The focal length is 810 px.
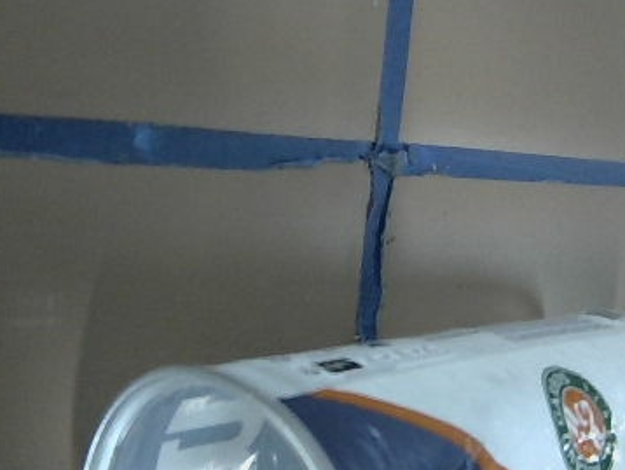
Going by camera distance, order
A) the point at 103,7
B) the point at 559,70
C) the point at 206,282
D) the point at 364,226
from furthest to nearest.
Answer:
the point at 559,70, the point at 364,226, the point at 206,282, the point at 103,7

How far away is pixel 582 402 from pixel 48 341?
0.13 m

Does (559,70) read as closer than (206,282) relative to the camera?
No

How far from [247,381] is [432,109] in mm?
133

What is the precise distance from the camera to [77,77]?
0.612 feet

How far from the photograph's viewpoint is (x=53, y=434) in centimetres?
19.6

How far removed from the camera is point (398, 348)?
0.19 m

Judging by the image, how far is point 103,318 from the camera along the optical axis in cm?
19.9

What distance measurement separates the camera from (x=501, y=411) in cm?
17.8

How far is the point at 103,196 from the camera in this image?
0.639 feet

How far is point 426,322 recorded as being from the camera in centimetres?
27.1

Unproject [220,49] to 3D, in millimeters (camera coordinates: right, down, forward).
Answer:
(-23, -47, 208)

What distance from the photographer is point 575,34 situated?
0.983 feet

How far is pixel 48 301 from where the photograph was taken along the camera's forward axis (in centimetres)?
19.0

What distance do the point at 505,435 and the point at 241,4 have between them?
124mm

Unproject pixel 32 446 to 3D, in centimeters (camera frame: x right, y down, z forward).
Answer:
(-6.6, 5.0, 19.3)

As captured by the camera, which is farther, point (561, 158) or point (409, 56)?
point (561, 158)

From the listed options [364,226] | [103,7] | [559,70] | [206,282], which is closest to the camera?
[103,7]

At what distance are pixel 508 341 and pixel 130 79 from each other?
117 mm

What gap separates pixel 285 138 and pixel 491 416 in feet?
0.31

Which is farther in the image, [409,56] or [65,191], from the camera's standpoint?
[409,56]

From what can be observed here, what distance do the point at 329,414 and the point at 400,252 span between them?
11.6 cm

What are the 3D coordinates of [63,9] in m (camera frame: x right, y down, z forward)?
(-0.055, -0.050, 0.183)
